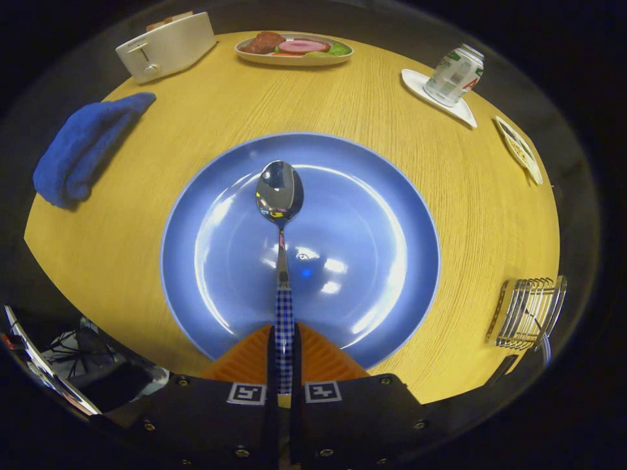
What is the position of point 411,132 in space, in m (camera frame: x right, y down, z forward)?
(0.118, -0.137, 0.204)

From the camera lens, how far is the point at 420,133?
20.7cm

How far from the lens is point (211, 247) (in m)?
0.147

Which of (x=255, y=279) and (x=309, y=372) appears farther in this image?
(x=255, y=279)

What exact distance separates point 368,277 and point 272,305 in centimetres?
7.6

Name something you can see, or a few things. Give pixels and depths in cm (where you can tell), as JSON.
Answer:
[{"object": "worktop", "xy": [189, 117], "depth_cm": 17.6}, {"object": "blue plate", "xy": [385, 196], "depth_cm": 16.9}, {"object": "wire cutlery holder", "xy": [526, 314]}]

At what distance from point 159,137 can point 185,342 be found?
0.242 metres

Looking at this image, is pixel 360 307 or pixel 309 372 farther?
pixel 360 307

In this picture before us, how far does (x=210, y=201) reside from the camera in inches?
5.81

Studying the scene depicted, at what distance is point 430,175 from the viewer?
0.193 meters

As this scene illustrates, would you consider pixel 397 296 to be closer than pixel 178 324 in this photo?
No

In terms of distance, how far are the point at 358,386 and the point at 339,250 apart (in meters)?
0.112

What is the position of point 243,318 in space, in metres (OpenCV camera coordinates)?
(-0.050, 0.071, 0.140)

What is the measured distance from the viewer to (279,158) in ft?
0.523

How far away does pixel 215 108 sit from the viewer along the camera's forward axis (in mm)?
182

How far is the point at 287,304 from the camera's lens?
135 millimetres

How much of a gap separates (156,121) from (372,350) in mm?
354

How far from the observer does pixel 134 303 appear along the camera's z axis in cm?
13.2
